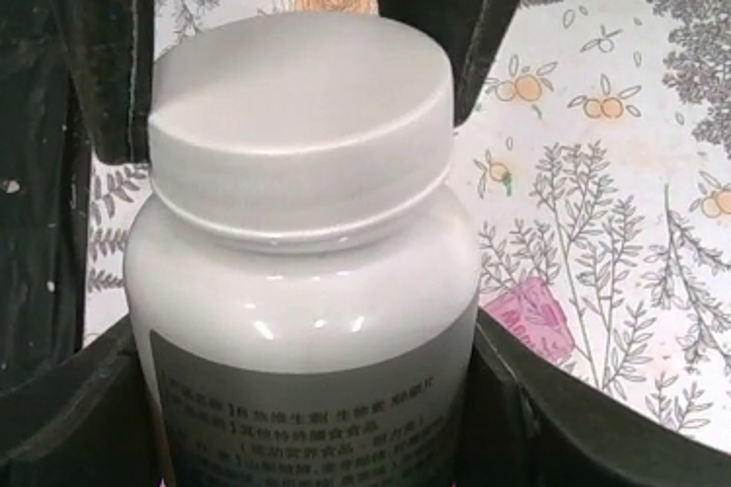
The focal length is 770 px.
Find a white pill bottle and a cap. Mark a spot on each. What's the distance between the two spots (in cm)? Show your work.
White pill bottle: at (303, 277), depth ≈ 9.0 cm
Cap: at (299, 125), depth ≈ 8.5 cm
Offset in the image plane ≈ 1.7 cm
Depth offset = 9.0 − 8.5 = 0.5 cm
Total distance = √(offset in the image plane² + depth offset²) = √(1.7² + 0.5²) = 1.8 cm
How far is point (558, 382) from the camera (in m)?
0.101
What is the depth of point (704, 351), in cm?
29.3
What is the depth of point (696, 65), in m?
0.335
